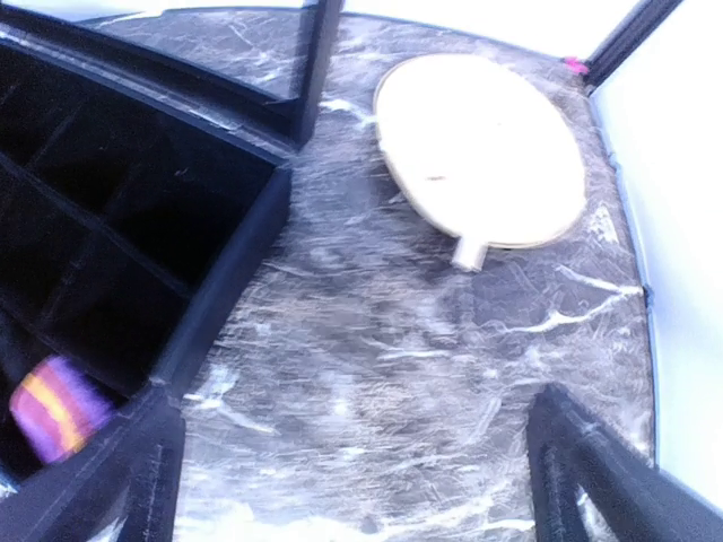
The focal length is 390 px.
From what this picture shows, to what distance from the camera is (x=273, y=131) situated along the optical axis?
0.201 m

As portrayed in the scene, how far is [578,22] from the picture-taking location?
1.182 ft

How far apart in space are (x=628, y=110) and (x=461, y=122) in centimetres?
29.5

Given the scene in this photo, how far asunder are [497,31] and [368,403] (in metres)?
0.446

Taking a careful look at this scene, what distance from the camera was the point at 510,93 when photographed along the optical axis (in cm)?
33.2

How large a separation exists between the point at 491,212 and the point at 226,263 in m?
0.203

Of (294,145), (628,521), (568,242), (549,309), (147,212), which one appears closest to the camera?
(628,521)

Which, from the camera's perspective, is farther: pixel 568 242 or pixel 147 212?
pixel 568 242

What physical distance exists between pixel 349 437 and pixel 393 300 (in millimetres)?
99

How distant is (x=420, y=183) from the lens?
281 mm

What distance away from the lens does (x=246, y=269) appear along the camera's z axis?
22.6 centimetres

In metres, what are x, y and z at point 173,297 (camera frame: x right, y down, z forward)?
(-0.114, 0.016, 0.232)

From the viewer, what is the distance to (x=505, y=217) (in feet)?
0.938

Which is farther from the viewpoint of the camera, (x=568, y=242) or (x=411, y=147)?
(x=568, y=242)

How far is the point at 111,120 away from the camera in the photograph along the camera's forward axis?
223 mm

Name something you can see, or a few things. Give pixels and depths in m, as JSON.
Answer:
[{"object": "pale round disc", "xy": [480, 153], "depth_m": 0.311}]

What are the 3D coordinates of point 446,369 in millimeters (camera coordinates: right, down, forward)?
(69, 70, 264)

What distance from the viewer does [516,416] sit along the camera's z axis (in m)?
0.262
